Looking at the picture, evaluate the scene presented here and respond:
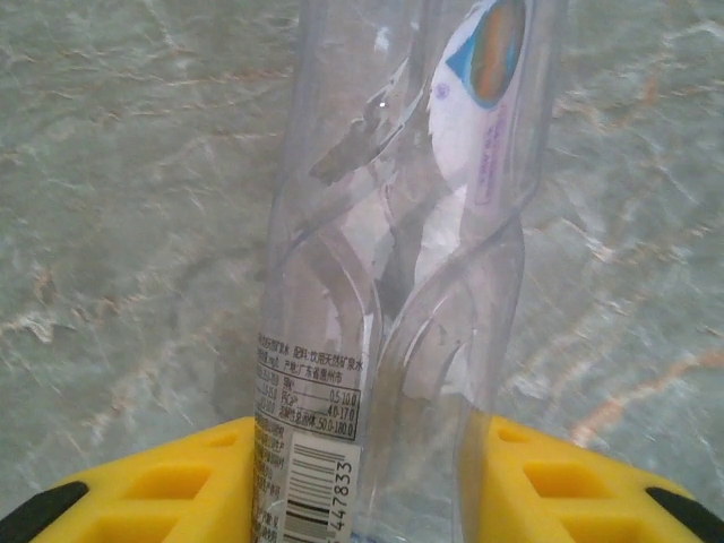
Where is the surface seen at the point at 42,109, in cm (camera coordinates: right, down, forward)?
(-8.6, -4.4, 12.0)

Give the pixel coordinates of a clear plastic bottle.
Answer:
(386,283)

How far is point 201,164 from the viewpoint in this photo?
125 millimetres

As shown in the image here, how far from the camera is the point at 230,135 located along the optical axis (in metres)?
0.126

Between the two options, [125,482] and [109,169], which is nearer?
[125,482]

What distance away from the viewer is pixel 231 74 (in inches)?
4.94

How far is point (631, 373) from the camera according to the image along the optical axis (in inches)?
5.56

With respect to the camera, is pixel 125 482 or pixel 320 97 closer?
pixel 125 482

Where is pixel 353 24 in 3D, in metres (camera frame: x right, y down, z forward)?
(-0.001, -0.070, 0.125)

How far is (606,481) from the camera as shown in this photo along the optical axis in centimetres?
6.5

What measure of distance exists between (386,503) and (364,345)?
0.026m

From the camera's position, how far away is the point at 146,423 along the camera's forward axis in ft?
0.410

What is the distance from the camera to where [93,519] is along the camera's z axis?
0.056 metres

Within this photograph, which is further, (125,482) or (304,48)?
(304,48)

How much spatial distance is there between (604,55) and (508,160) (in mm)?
47

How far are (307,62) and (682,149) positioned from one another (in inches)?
4.79

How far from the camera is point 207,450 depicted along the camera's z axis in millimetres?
74

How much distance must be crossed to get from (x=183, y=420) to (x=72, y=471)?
33 millimetres
